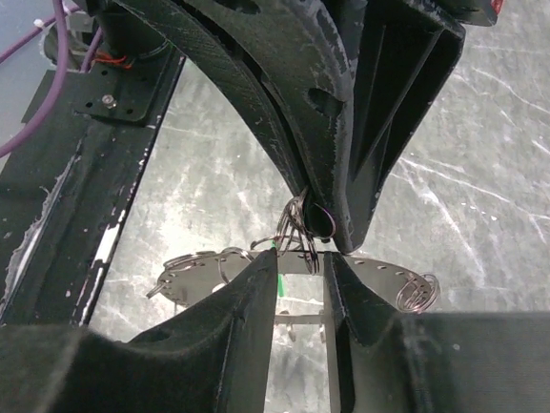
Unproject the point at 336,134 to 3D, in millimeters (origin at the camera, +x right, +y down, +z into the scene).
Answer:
(14, -16, 92)

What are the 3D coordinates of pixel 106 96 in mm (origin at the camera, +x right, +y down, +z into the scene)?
(-159, -104, 410)

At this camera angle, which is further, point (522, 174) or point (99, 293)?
point (522, 174)

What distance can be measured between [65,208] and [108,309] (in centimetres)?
10.1

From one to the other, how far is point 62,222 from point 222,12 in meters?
0.355

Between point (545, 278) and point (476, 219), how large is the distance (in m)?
0.076

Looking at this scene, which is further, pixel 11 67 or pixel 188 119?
pixel 11 67

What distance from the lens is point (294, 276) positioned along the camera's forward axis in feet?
1.129

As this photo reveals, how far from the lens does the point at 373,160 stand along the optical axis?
0.129 meters

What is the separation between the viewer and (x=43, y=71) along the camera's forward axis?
0.440 meters

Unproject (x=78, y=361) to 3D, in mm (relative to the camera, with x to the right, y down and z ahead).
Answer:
(-16, 12, 34)

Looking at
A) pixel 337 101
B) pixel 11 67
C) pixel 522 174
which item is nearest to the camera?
pixel 337 101

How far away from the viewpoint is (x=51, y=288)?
349mm

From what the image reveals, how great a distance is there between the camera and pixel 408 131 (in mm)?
131

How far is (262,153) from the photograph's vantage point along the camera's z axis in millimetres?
396

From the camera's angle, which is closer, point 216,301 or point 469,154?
point 216,301

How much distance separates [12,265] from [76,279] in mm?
53

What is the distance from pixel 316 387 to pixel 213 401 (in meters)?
0.271

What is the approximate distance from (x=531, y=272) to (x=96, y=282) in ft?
1.200

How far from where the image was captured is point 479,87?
16.53 inches

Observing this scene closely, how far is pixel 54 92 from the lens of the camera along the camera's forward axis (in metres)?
0.382

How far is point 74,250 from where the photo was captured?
36.2cm

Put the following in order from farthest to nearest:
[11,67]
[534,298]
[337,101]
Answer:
[11,67]
[534,298]
[337,101]
